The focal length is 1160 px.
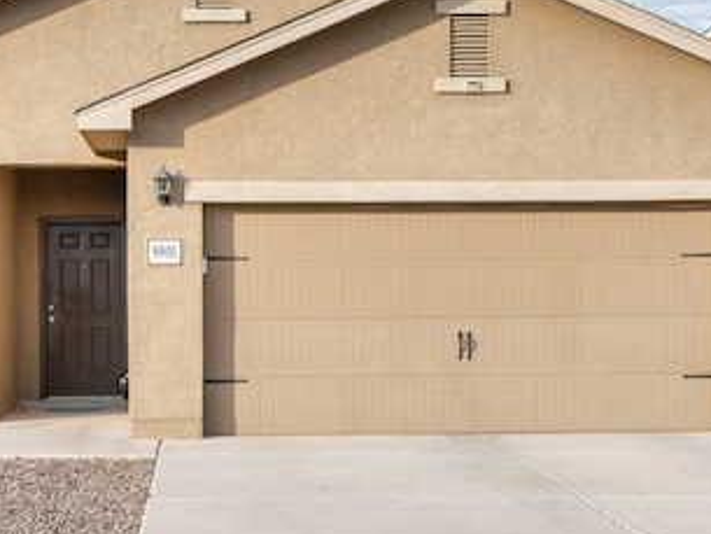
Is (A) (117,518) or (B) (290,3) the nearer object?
(A) (117,518)

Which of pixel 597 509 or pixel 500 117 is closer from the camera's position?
pixel 597 509

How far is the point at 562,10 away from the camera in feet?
39.3

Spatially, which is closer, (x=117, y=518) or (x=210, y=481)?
(x=117, y=518)

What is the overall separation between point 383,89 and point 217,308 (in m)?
2.73

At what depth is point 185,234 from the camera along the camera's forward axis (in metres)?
11.4

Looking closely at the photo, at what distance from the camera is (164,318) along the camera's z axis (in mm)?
11320

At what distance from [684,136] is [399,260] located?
121 inches

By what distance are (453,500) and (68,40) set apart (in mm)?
7473

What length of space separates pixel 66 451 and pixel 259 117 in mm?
3762

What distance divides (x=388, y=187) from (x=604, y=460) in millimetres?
3380

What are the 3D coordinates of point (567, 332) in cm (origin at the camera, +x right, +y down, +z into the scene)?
(214, 67, 1203)

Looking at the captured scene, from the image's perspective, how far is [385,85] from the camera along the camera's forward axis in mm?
11739

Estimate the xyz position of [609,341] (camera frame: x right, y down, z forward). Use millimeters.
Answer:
(2563, 766, 12079)

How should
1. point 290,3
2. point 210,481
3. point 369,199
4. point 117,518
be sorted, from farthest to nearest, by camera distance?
1. point 290,3
2. point 369,199
3. point 210,481
4. point 117,518

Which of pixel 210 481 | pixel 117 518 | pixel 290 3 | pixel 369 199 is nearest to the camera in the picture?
pixel 117 518

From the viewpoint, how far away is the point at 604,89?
12009 mm

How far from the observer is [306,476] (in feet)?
31.1

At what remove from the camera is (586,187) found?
11.9 metres

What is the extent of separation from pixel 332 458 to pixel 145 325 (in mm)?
2355

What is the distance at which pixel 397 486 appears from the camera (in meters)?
9.15

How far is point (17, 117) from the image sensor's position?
508 inches

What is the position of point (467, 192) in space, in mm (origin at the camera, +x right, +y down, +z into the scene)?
(1106, -739, 11859)
